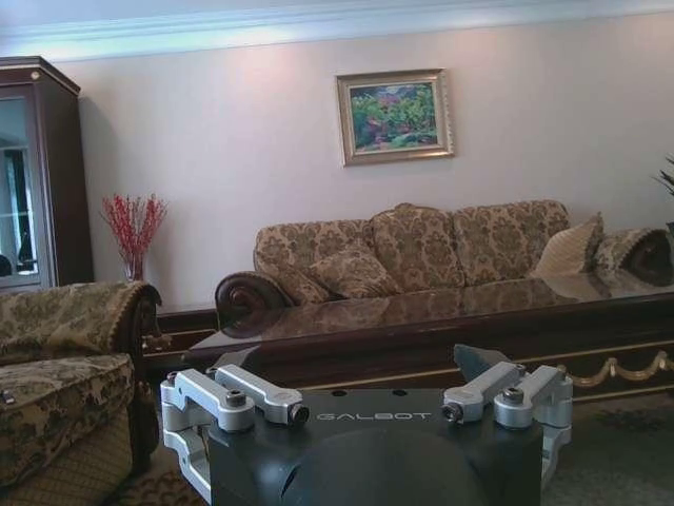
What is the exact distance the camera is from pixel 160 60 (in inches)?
112.54

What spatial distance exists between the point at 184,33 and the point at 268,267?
193.5 cm

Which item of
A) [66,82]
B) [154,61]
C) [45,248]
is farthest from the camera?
[154,61]

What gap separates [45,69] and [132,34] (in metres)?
0.67

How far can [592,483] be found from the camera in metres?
1.06

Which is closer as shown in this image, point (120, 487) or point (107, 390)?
point (107, 390)

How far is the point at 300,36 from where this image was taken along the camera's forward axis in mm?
2917

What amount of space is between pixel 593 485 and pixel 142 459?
4.449ft

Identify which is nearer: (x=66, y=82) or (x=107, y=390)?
(x=107, y=390)

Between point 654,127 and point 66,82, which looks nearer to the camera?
point 66,82

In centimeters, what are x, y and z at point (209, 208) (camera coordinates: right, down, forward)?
(-89.2, -34.8, 283.2)

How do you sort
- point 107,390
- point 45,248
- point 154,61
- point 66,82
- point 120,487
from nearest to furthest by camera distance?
point 107,390 → point 120,487 → point 45,248 → point 66,82 → point 154,61

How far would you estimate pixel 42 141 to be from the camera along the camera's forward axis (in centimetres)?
239.4

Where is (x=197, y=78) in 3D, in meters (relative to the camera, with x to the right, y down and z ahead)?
(-0.989, -1.257, 2.867)

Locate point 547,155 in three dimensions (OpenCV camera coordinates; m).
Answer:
(1.495, -0.747, 2.972)

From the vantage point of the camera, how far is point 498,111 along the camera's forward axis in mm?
2970

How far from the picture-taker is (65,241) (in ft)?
8.18

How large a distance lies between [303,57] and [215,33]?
2.101 feet

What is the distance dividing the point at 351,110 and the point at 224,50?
3.219 ft

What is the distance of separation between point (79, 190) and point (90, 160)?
245 millimetres

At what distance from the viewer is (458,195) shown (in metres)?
2.93

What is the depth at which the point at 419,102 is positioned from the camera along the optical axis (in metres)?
2.93

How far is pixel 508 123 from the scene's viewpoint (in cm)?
296.9
